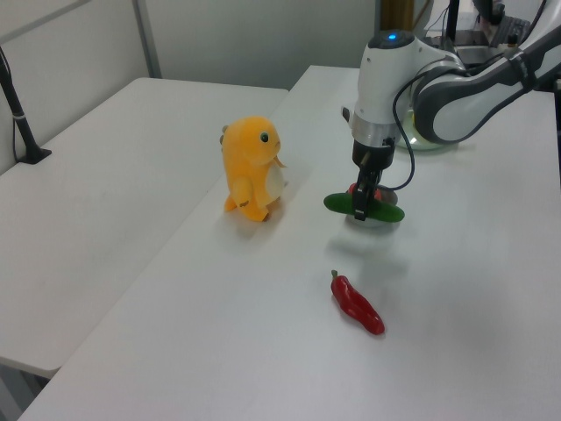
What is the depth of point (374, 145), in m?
0.916
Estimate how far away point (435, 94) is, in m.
0.785
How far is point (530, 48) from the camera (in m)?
0.747
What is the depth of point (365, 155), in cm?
94.5
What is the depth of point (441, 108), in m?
0.778
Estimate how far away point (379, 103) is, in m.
0.865
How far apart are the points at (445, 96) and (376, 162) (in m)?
0.203
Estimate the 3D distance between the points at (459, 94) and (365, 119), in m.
0.171
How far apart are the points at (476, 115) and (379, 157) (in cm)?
19.9
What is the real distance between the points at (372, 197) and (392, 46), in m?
0.342
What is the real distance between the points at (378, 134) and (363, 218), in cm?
20.3
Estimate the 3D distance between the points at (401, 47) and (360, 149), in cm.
19.7
